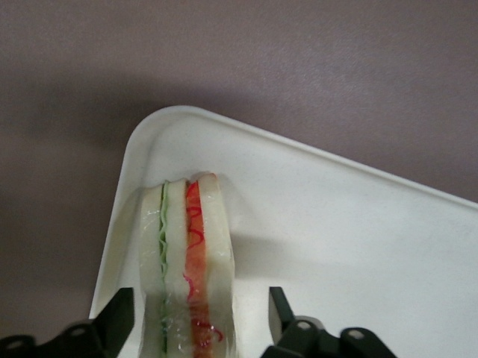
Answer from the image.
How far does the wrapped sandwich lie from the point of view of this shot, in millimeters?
147

